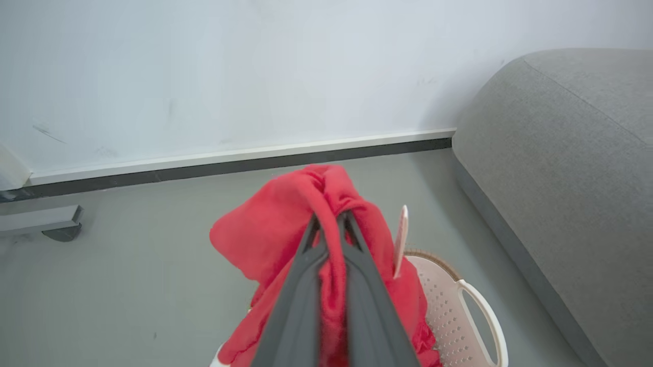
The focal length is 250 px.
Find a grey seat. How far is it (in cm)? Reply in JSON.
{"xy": [554, 135], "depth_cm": 37.0}
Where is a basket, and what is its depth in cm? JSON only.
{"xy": [459, 344], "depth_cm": 34.5}
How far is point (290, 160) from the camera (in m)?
0.691
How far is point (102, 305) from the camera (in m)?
0.453
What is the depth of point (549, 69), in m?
0.399
